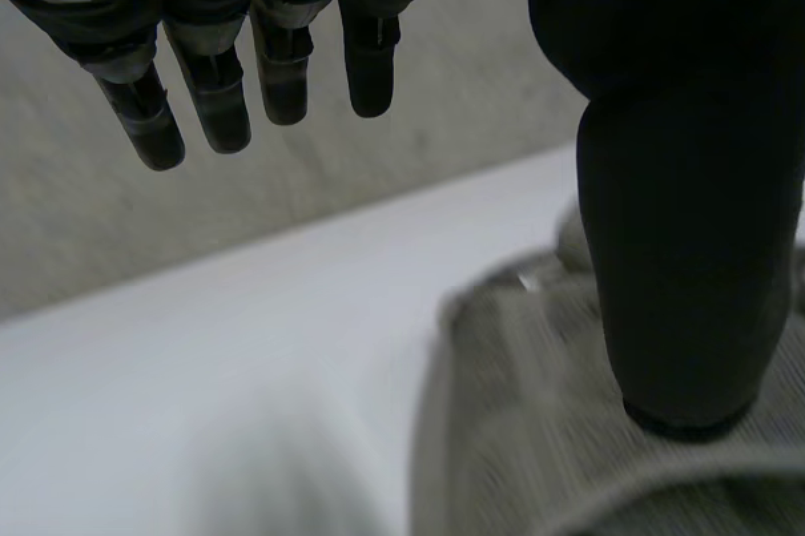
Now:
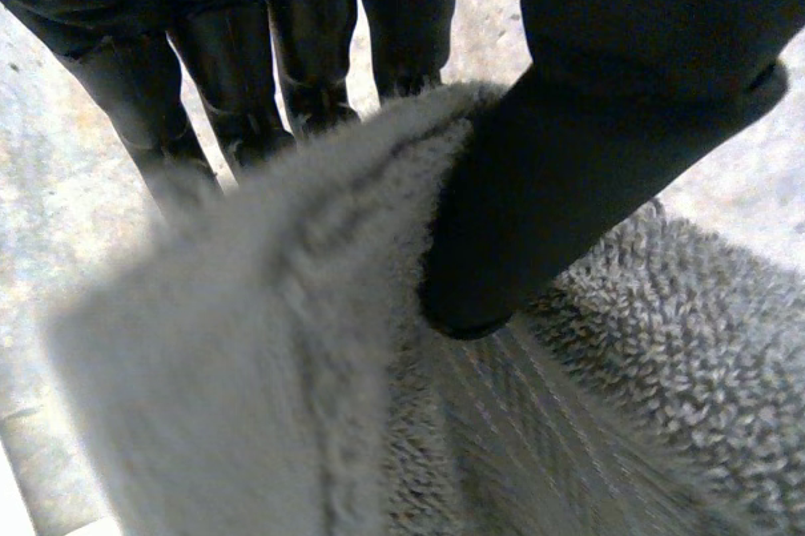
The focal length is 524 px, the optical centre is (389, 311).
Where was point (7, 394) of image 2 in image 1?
out of view
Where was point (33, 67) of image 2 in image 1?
out of view
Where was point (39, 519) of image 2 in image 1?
out of view
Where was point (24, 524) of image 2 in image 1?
out of view
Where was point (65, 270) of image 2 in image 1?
out of view
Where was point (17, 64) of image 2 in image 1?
out of view
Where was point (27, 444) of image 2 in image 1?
out of view
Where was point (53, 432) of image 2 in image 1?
out of view
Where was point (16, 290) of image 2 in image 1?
out of view
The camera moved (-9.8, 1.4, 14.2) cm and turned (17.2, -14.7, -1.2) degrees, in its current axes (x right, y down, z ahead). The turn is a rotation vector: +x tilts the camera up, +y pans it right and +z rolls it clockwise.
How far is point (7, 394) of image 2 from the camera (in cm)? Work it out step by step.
Match in image 1: out of view, so can't triangulate
Depth ≈ 54.1 cm
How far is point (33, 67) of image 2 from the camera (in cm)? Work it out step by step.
Match in image 1: out of view, so can't triangulate
Depth ≈ 51.6 cm
